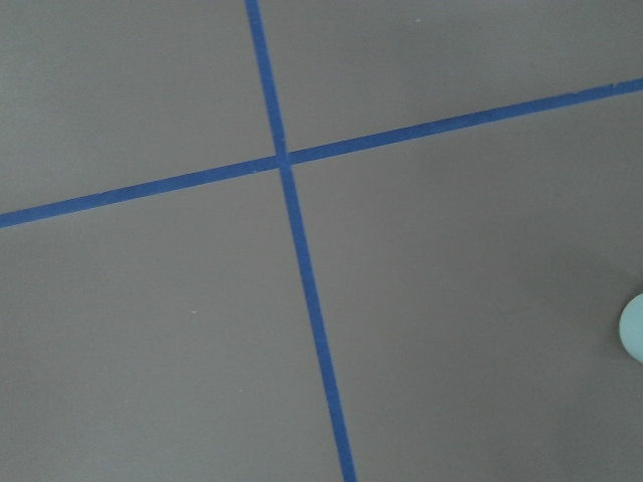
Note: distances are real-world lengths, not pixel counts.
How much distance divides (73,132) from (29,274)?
0.112m

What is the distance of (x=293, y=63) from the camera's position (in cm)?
35.7

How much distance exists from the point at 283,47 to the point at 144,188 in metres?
0.151

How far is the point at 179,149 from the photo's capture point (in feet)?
1.157

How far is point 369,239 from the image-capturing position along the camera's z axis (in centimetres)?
35.9

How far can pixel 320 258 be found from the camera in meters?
0.357

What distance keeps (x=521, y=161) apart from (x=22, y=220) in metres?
0.383

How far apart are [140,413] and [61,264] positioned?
12.6 centimetres

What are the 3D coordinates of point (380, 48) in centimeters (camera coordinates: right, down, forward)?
(4.5, -15.0, 36.0)

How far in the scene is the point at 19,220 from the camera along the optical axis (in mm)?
348

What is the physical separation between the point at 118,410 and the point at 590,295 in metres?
0.373

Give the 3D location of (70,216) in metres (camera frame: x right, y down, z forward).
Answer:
(-0.188, -0.020, 0.349)

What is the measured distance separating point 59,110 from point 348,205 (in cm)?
22.8

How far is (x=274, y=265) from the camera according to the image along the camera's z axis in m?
0.355

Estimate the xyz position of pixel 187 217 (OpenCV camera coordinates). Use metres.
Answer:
(-0.101, -0.019, 0.353)

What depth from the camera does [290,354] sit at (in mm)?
355

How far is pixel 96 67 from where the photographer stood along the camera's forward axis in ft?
1.149

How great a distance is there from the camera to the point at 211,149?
1.161 feet
